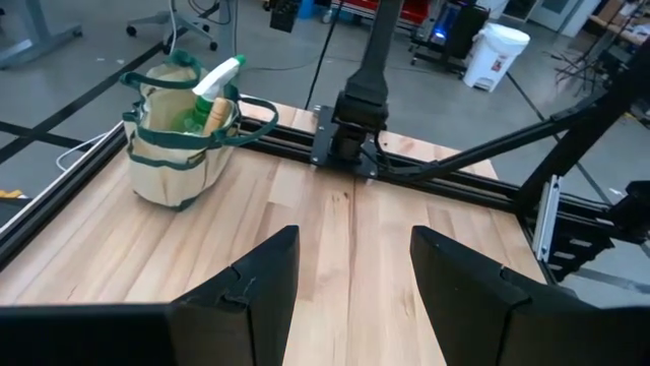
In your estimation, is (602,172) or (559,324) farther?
(602,172)

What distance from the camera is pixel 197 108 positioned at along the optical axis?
469 millimetres

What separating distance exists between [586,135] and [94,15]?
351.4 cm

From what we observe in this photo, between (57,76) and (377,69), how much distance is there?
7.715ft

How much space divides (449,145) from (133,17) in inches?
116.11

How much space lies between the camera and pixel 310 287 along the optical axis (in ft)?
1.40

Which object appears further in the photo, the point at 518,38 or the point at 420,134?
the point at 518,38

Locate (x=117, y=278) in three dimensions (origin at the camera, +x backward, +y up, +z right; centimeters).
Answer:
(-37.6, -10.6, -24.3)

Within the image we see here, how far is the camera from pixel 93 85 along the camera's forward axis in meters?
2.04

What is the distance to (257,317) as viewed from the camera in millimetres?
65

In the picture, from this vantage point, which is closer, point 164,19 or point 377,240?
point 377,240

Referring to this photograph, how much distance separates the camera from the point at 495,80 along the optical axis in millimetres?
3501

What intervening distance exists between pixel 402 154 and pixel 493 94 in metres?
3.44

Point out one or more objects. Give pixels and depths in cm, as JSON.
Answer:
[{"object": "green spray bottle", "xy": [212, 86], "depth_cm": 44.6}]

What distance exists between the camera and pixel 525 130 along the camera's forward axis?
539 mm

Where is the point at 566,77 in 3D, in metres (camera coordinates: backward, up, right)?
(-4.608, 1.532, 3.380)

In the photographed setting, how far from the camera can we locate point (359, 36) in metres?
3.96

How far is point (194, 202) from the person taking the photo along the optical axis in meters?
0.48
